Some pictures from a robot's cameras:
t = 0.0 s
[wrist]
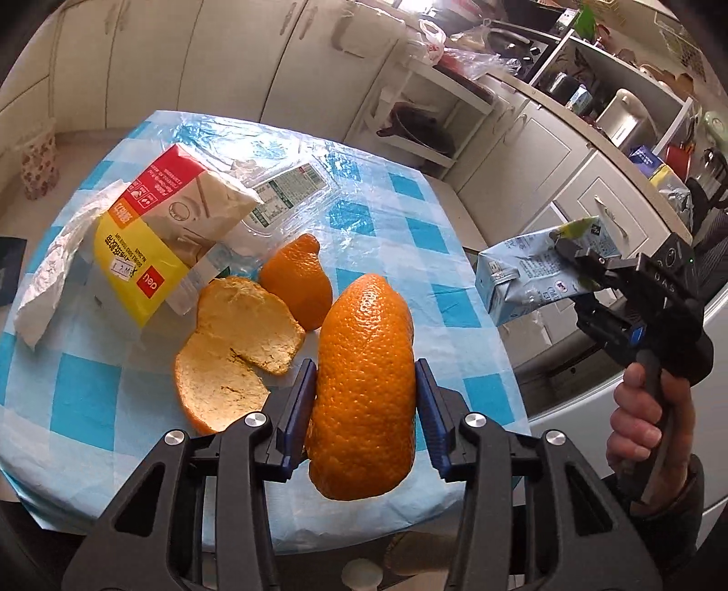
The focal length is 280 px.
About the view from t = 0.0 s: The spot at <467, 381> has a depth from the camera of 24 centimetres.
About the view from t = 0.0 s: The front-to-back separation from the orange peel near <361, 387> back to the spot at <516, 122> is 61 centimetres.
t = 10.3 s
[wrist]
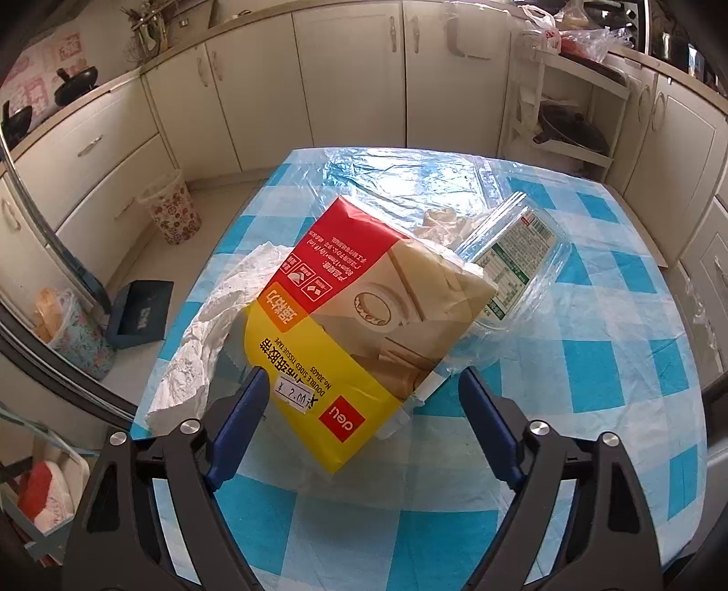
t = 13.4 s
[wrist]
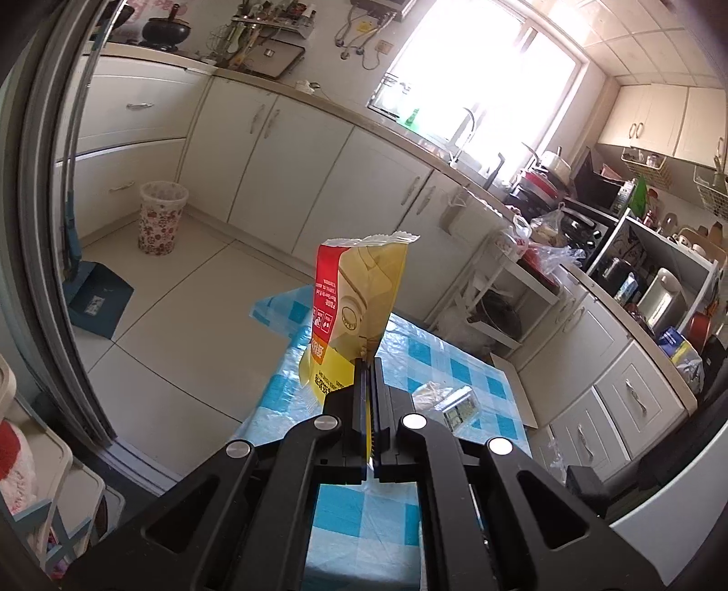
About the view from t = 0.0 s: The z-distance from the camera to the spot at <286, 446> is 7 centimetres.
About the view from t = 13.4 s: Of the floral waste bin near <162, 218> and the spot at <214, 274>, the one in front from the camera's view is the floral waste bin near <162, 218>.
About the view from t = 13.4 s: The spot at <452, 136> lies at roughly 147 centimetres from the camera.
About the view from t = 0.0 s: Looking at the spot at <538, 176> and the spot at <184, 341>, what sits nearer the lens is the spot at <184, 341>.
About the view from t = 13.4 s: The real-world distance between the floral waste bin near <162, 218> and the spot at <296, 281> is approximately 67 centimetres.
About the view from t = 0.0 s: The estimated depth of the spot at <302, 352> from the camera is 20 centimetres.
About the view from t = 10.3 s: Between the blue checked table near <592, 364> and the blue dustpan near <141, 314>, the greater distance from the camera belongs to the blue dustpan.
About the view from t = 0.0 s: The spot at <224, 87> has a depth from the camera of 73 centimetres.
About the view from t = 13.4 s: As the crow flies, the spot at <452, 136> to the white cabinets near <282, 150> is 105 centimetres.
